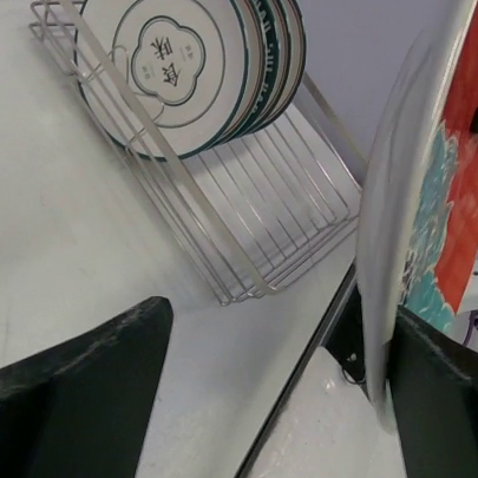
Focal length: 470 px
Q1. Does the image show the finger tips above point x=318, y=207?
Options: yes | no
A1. no

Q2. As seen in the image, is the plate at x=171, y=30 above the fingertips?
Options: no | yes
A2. yes

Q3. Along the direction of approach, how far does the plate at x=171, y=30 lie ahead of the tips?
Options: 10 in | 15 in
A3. 15 in

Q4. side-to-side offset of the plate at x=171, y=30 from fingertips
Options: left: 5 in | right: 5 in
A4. left: 5 in

